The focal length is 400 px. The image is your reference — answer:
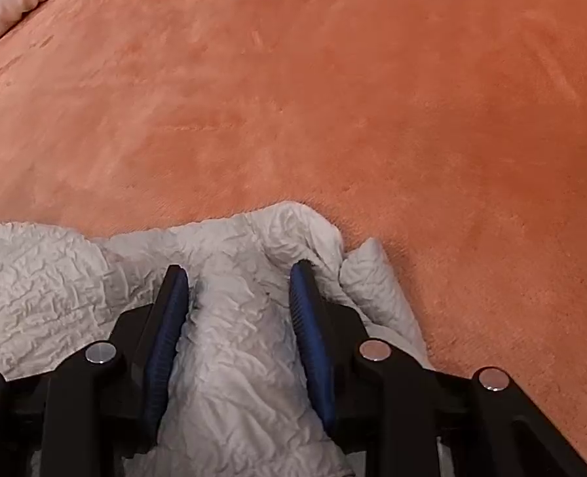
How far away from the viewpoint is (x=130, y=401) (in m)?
0.069

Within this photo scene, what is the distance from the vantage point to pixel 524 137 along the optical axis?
0.396ft

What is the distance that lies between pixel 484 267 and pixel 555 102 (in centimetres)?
7.0

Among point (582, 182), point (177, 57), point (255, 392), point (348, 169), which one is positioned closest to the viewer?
point (255, 392)

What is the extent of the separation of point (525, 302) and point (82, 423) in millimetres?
111

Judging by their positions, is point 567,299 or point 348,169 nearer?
point 567,299

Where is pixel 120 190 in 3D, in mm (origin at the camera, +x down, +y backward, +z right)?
(-22, -182, -83)

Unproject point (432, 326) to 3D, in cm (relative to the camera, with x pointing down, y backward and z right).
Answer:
(2.6, -10.9, 4.0)

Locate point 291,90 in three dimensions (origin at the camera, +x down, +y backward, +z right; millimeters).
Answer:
(-65, -171, 0)

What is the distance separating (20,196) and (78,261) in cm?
15.9

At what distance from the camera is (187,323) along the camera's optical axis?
4.18 inches

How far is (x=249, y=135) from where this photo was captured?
6.58 inches

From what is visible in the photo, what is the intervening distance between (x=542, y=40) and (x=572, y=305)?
110 mm

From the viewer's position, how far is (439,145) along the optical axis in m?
0.132

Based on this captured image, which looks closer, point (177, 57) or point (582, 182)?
point (582, 182)

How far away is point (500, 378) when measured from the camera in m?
0.074

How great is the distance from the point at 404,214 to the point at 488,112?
0.051 m

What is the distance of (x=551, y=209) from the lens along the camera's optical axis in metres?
0.108

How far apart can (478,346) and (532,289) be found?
0.074 feet

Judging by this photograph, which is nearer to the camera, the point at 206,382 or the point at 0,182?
the point at 206,382

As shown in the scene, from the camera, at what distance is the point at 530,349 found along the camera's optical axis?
95 mm

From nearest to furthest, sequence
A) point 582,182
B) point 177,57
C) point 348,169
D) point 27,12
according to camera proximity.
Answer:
point 582,182 → point 348,169 → point 177,57 → point 27,12

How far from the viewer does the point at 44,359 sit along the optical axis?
0.095m
